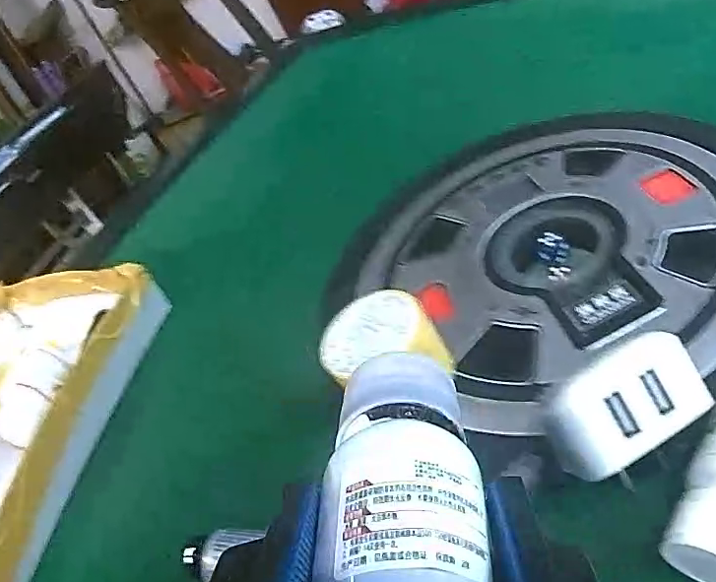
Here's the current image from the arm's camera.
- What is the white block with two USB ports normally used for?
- Charging electronic devices
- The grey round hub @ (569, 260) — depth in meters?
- Approximately 0.241 m.
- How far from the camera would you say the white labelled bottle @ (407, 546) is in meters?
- Approximately 0.087 m.
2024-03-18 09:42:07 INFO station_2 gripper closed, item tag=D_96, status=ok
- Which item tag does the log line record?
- The log line records the item tag D_96.
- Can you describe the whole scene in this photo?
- A gripper holds a white bottle with a printed label over a green table that has a round grey panel with dice in its middle. A white USB charger and a yellow round item with a pale face are also on the table, and an open box with yellow edges is on the left. A cluttered room is visible in the background.
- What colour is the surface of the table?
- Green
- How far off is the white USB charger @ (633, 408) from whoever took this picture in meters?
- Approximately 0.132 m.
